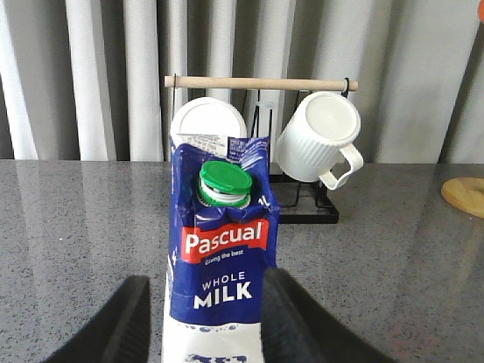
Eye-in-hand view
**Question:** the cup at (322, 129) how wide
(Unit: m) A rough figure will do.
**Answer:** Roughly 0.10 m.

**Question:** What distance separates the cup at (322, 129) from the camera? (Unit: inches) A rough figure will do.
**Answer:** Its depth is about 19 in.

